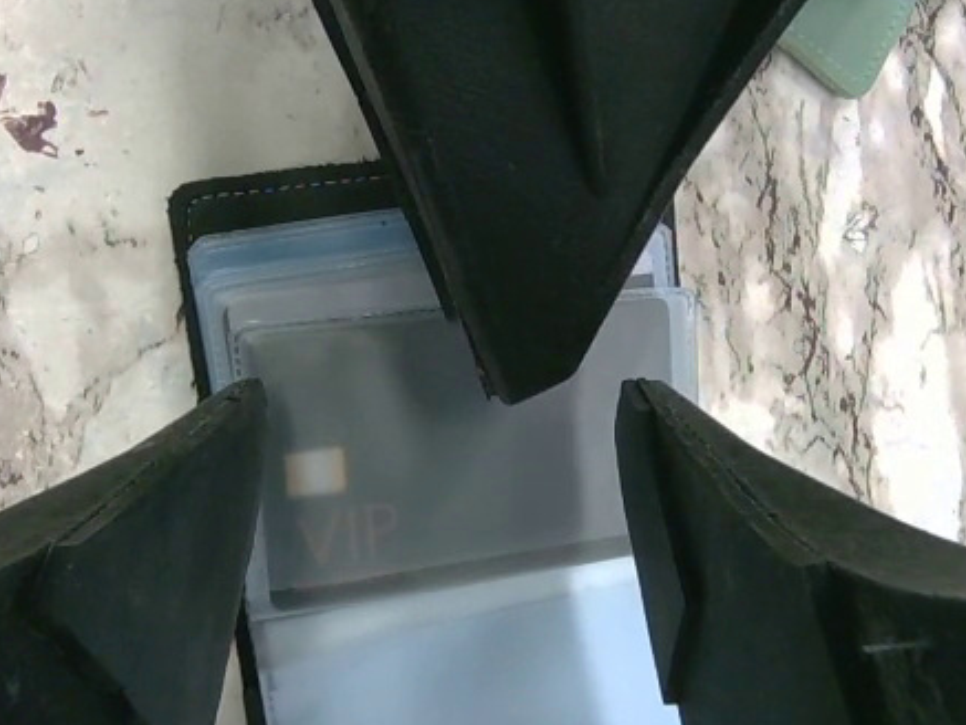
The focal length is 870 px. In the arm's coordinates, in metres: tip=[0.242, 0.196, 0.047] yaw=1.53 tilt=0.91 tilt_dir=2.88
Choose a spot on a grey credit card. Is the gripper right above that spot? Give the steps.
Grey credit card: pixel (407, 480)
Spot straight below the gripper: (422, 390)
Offset right in the image ~ -0.003 m
Offset up in the image ~ -0.017 m
Image right, in the arm's axes = (cos(yaw), sin(yaw)) = (cos(1.53), sin(1.53)) = (0.041, 0.999)
Image up, in the arm's axes = (-sin(yaw), cos(yaw)) = (-0.999, 0.041)
Move = offset right * image right + offset up * image up = -0.003 * (0.041, 0.999) + (-0.017) * (-0.999, 0.041) = (0.017, -0.004) m
Target = tip + move = (0.242, 0.196) + (0.017, -0.004) = (0.259, 0.192) m
Length of the move = sqrt(0.017**2 + (-0.004)**2) = 0.017 m
Lined up (within 0.02 m)? 0.017 < 0.02, so yes
